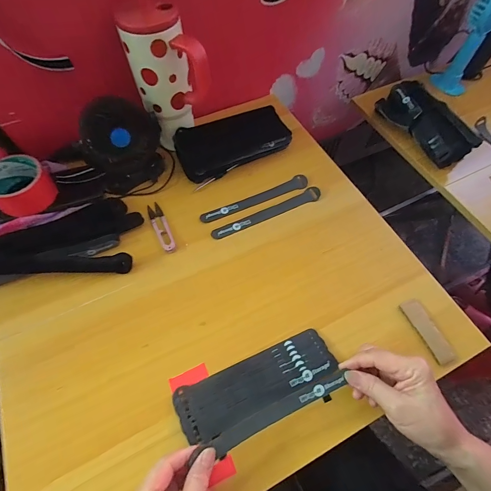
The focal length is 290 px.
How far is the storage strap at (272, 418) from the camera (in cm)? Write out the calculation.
Edges: (186, 466), (344, 374)
True size: about 20.5 cm
Apparent size = sqrt((344 - 186)^2 + (466 - 374)^2) = 183 px
Depth = focal length * true size / apparent size = 290 * 20.5 / 183 = 32.5 cm
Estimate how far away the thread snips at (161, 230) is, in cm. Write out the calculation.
Edges: (154, 202), (173, 251)
True size: about 8.5 cm
Apparent size = sqrt((173 - 154)^2 + (251 - 202)^2) = 53 px
Depth = focal length * true size / apparent size = 290 * 8.5 / 53 = 46.5 cm
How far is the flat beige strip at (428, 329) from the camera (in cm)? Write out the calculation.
Edges: (407, 301), (450, 363)
True size: about 10.0 cm
Apparent size = sqrt((450 - 407)^2 + (363 - 301)^2) = 75 px
Depth = focal length * true size / apparent size = 290 * 10.0 / 75 = 38.7 cm
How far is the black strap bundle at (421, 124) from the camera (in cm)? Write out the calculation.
Edges: (391, 88), (467, 155)
True size: about 20.2 cm
Apparent size = sqrt((467 - 391)^2 + (155 - 88)^2) = 101 px
Depth = focal length * true size / apparent size = 290 * 20.2 / 101 = 58.0 cm
